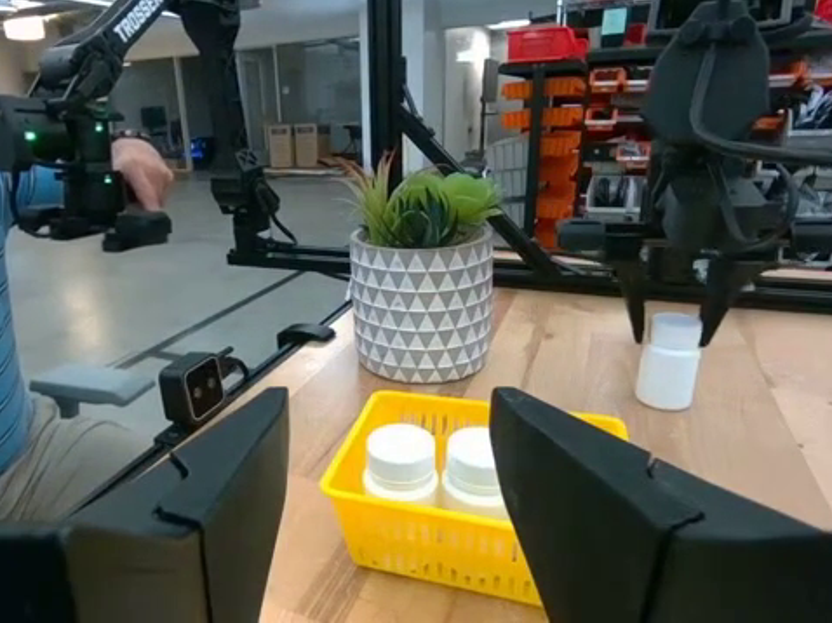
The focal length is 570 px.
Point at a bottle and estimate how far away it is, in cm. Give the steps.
Pixel: (672, 352)
Edges: (661, 407), (679, 313)
Apparent size = sqrt((679 - 661)^2 + (407 - 313)^2) = 96 px
Physical size: about 7.5 cm
Depth = focal length * physical size / apparent size = 570 * 7.5 / 96 = 44.5 cm
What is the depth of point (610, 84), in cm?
252.4
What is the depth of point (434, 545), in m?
0.276
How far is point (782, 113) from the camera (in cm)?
174.9
